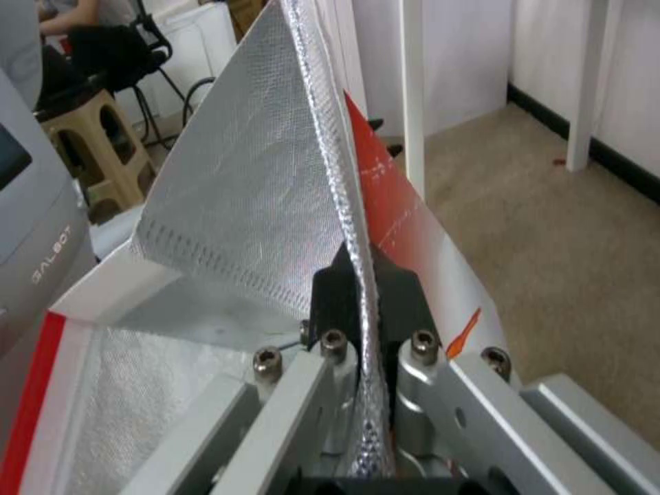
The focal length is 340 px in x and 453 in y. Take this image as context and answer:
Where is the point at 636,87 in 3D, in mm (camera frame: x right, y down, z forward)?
(797, -319, 869)

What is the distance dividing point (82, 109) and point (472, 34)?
1625 millimetres

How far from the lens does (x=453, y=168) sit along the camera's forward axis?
4.107 feet

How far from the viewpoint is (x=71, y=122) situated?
1.390 meters

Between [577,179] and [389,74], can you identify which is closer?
[577,179]

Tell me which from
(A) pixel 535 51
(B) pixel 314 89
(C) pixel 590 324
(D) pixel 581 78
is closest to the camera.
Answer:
(B) pixel 314 89

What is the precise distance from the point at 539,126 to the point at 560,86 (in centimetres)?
13.6

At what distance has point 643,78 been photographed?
0.845 metres

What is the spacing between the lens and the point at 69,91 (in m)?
1.421

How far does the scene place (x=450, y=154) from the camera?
1.309 meters

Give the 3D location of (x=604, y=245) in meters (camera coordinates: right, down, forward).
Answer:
(0.698, -0.006, 0.849)

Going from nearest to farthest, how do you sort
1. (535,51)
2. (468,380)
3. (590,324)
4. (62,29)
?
(468,380) → (590,324) → (535,51) → (62,29)

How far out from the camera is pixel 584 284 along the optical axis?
0.800 m

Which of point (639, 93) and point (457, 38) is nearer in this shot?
point (639, 93)

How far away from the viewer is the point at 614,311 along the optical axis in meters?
0.736

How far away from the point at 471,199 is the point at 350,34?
63.1 cm

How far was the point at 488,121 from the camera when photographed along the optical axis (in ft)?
4.501

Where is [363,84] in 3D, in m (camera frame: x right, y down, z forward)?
(0.124, -0.509, 1.372)

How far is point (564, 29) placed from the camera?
3.492 ft

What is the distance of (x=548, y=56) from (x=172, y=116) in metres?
2.616

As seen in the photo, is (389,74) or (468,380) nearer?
(468,380)

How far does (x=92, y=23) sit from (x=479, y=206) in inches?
74.16

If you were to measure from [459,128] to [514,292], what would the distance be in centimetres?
73.8
